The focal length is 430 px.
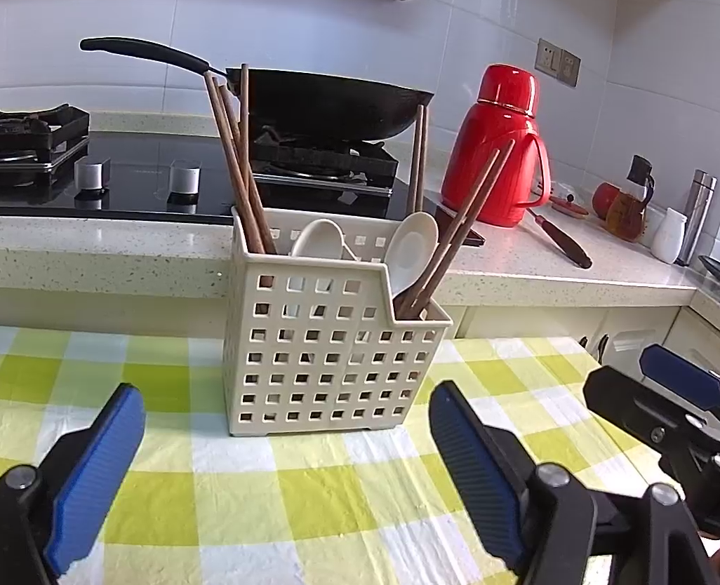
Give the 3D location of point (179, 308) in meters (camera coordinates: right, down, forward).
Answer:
(-0.159, 0.015, 0.360)

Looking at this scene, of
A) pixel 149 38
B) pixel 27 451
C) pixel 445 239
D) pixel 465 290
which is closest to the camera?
pixel 27 451

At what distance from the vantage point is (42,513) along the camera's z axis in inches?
2.11

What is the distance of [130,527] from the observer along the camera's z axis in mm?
203

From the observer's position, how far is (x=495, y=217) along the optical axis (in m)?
0.620

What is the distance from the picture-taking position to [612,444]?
0.382 m

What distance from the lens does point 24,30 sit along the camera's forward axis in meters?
0.554

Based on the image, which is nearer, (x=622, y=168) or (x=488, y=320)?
(x=488, y=320)

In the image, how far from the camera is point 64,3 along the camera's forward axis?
0.564 m

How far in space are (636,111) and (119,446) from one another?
1.396 metres

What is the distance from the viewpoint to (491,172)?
0.327 m

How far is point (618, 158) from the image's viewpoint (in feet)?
3.596

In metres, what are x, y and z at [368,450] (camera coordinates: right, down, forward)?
(0.009, 0.121, 0.318)

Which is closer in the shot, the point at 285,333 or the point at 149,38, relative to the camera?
the point at 285,333

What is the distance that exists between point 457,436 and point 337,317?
16.9cm

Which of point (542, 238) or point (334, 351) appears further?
point (542, 238)

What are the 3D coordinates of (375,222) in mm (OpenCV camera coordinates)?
(13, -53, 329)

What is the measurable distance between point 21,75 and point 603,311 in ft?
3.823

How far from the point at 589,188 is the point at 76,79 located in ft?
4.626

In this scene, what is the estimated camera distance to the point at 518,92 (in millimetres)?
566

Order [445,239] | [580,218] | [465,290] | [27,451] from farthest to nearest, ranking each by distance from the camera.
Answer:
1. [580,218]
2. [465,290]
3. [445,239]
4. [27,451]

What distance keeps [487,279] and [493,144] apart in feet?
0.835

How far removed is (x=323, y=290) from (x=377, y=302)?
3.6 cm
